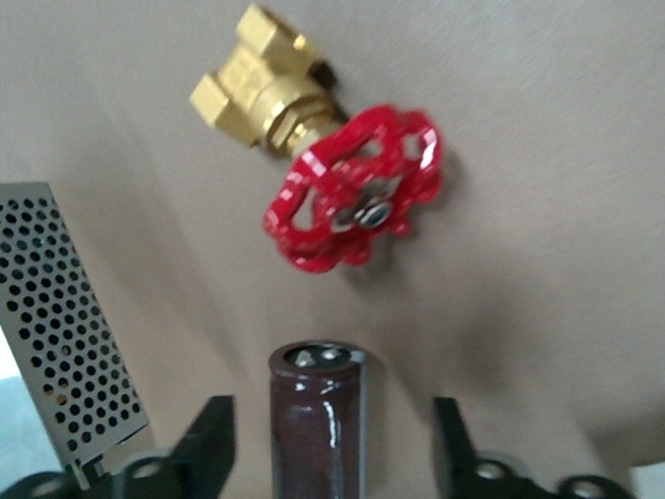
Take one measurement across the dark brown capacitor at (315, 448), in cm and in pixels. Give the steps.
True size ≈ 2.7 cm
Edge pixels: (271, 448), (365, 448)
Size in the image = 365 - 271 = 94 px
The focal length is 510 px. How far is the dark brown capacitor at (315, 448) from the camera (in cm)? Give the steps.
Distance = focal length * true size / size in the image = 510 * 2.7 / 94 = 14.6 cm
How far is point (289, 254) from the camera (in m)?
0.131
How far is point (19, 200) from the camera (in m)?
0.192
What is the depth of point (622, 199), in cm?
13.6
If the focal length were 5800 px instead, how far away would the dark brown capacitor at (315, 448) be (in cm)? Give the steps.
Distance = focal length * true size / size in the image = 5800 * 2.7 / 94 = 166.6 cm
